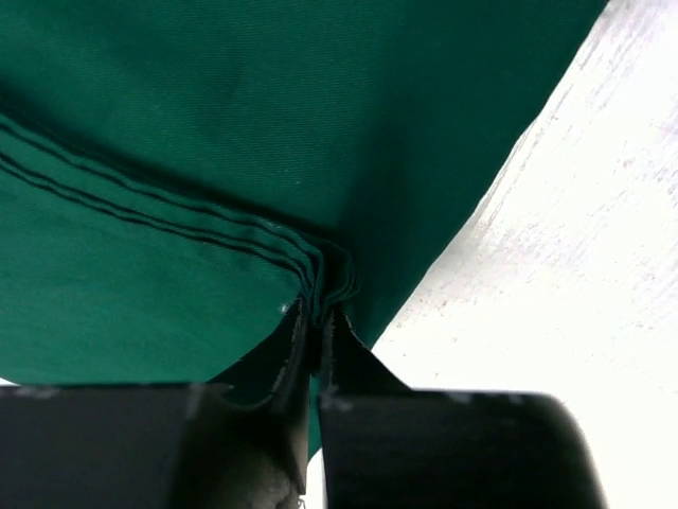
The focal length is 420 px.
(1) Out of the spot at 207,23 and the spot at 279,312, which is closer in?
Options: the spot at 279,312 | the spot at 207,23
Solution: the spot at 207,23
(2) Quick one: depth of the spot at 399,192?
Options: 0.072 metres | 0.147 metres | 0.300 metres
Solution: 0.147 metres
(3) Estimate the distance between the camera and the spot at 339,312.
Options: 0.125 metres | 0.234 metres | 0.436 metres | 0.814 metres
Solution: 0.125 metres
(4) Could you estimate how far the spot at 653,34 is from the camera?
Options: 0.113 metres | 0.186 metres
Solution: 0.113 metres
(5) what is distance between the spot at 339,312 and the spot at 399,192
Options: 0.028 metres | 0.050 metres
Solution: 0.050 metres
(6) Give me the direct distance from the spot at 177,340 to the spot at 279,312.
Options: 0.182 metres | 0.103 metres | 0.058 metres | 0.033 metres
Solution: 0.058 metres
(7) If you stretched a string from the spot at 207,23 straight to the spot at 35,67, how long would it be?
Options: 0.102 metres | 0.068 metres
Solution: 0.068 metres
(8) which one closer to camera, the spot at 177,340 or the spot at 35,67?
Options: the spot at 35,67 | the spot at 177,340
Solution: the spot at 35,67
